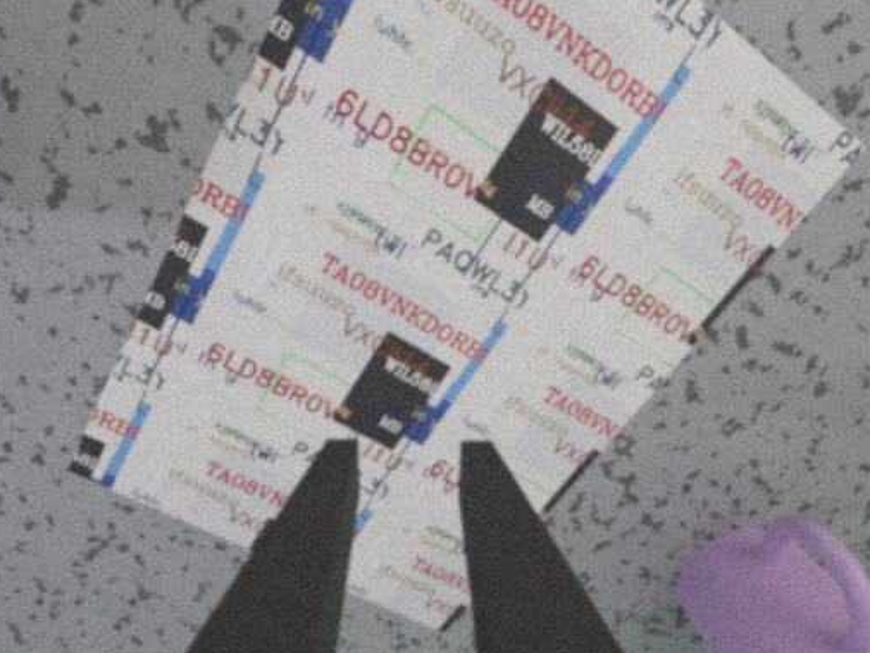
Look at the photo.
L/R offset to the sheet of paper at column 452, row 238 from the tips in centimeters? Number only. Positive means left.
-1.7
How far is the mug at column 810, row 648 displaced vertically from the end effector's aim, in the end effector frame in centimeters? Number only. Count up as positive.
-11.8
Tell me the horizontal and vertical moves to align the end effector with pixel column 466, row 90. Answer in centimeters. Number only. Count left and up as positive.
[-2.0, 9.0]
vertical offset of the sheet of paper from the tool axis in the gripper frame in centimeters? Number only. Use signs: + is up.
3.7
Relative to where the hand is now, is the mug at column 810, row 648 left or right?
right
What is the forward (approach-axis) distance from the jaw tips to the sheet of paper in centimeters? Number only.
10.1
